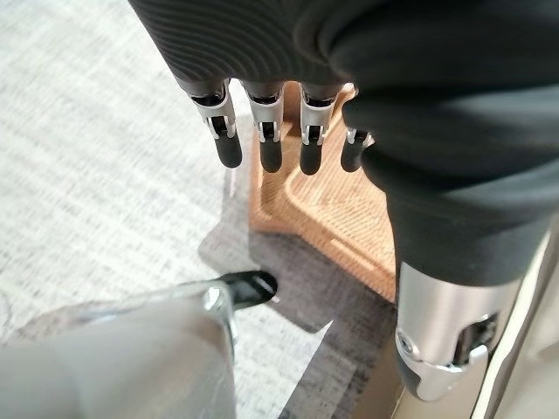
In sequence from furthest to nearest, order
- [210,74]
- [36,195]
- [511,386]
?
[36,195], [511,386], [210,74]

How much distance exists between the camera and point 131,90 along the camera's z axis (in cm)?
54.4

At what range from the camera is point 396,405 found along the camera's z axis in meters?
0.337

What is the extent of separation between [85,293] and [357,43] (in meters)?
0.563

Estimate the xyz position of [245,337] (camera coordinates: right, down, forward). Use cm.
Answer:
(-7.4, 21.3, 50.6)

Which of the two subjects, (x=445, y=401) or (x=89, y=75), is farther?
(x=89, y=75)

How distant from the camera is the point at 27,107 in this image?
49.4 centimetres

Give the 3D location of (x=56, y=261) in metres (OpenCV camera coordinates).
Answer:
(-0.390, 0.063, 0.460)

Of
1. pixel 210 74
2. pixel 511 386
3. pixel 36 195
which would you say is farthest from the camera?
pixel 36 195

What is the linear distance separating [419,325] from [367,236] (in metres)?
0.393

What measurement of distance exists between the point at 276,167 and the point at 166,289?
0.397 m

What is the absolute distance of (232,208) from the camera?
547 millimetres

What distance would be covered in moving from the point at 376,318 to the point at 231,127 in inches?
21.22

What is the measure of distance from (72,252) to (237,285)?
0.944 ft

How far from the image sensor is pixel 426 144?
0.163 feet

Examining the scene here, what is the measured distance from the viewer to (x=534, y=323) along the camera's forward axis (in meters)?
0.344

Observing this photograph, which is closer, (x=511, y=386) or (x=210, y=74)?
(x=210, y=74)

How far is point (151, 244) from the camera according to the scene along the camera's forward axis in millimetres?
499

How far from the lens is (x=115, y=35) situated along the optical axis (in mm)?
557

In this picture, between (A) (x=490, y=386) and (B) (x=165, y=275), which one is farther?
(B) (x=165, y=275)

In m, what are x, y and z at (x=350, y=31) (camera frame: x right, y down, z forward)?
(0.012, -0.036, 0.051)

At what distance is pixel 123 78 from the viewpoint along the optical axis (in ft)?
1.786

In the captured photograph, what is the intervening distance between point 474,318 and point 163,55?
0.379 ft
